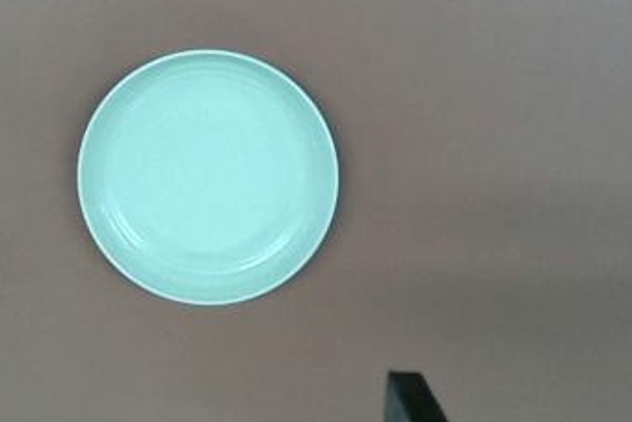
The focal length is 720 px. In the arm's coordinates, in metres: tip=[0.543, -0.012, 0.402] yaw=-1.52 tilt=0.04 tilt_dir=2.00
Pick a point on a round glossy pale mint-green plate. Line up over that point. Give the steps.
Round glossy pale mint-green plate: at (209, 164)
Spot straight below the gripper: (227, 135)
Gap right in the image ≈ -0.015 m
Gap up in the image ≈ -0.023 m
Image right, in the arm's axes = (cos(yaw), sin(yaw)) = (cos(-1.52), sin(-1.52)) = (0.051, -0.999)
Image up, in the arm's axes = (-sin(yaw), cos(yaw)) = (0.999, 0.051)
Move = gap right × image right + gap up × image up = -0.015 × (0.051, -0.999) + (-0.023) × (0.999, 0.051) = (-0.024, 0.014) m
Goal = tip + move = (0.543, -0.012) + (-0.024, 0.014) = (0.519, 0.002) m
Length of the move = √((-0.024)² + 0.014²) = 0.028 m
Lined up before the move (within 0.02 m)? 0.028 ≥ 0.02, so no
